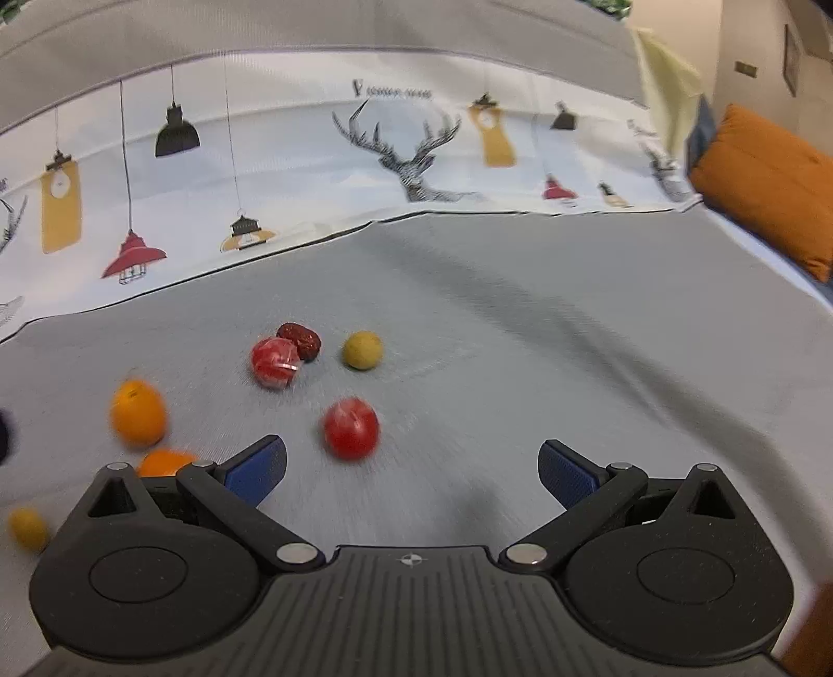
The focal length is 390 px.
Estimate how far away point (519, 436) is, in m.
0.207
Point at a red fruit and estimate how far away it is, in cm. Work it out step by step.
Position in the image: (351, 426)
Edge pixels: (346, 398), (355, 462)
Span in pixels = √((355 - 346)² + (462 - 398)²) = 65 px
True span ≈ 3.3 cm
Depth = focal length · true span / span in pixels = 390 · 3.3 / 65 = 19.8 cm
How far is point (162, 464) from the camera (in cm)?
14.9
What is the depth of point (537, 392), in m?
0.234
